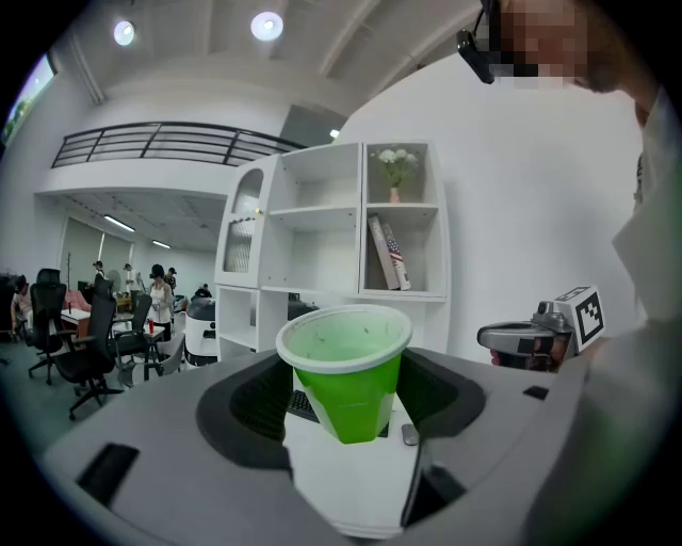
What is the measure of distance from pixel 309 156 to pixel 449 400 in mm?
877

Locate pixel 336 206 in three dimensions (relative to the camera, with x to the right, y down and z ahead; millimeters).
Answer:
(-22, -240, 571)

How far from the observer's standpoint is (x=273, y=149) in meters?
2.05

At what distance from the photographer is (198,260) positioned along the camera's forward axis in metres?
2.96

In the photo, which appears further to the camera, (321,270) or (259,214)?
(321,270)

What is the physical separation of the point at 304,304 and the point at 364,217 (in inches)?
46.44

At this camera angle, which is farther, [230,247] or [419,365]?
[230,247]

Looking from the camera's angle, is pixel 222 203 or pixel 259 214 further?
pixel 222 203

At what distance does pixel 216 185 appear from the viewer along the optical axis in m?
1.68

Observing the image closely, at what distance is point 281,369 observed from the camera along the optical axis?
0.229ft

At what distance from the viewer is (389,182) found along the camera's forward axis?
24.62 inches

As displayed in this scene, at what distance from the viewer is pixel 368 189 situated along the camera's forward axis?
56.3 centimetres

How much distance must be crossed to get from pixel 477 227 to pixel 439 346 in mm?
473

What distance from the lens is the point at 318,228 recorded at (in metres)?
0.80

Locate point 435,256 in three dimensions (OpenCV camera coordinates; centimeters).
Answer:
(34.1, -5.4, 54.1)

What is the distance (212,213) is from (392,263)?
9.810ft

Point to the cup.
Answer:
(346,373)

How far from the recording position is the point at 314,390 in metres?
0.07
